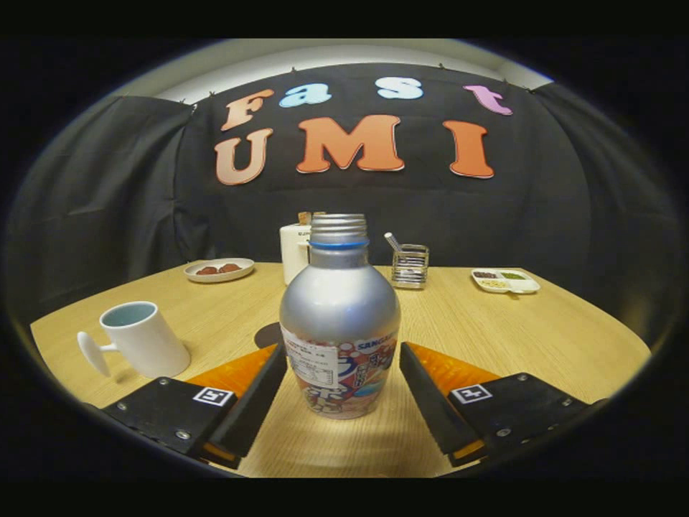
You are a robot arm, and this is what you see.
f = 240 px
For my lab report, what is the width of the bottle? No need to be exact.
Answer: roughly 68 mm
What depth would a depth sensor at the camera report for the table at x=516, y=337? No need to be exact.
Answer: roughly 258 mm
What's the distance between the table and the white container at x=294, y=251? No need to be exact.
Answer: roughly 459 mm
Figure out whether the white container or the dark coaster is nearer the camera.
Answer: the dark coaster
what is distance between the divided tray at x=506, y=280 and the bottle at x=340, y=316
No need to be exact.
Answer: roughly 558 mm
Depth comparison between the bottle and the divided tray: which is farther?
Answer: the divided tray
